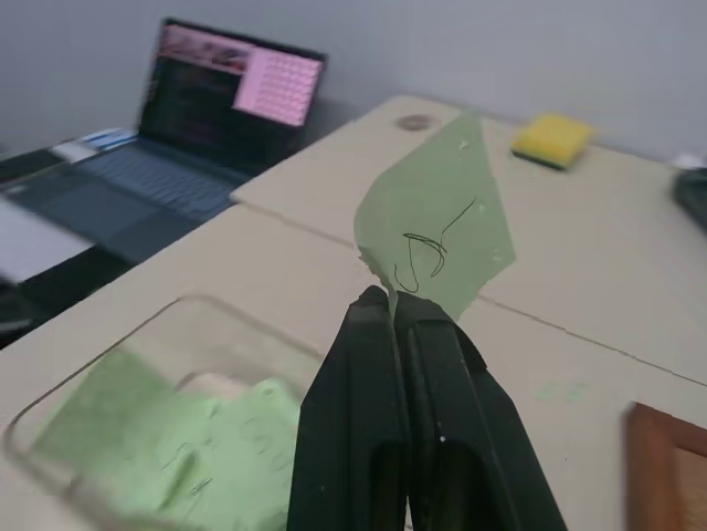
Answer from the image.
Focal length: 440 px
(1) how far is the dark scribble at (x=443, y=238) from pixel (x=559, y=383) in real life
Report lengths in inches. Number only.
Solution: 7.7
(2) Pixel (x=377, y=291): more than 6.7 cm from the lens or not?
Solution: Yes.
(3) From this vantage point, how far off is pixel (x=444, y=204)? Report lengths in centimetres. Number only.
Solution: 13.1
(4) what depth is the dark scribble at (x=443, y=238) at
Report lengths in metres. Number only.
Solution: 0.129
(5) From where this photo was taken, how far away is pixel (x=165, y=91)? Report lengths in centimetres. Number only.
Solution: 77.4
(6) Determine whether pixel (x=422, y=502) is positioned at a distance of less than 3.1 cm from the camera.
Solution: No.
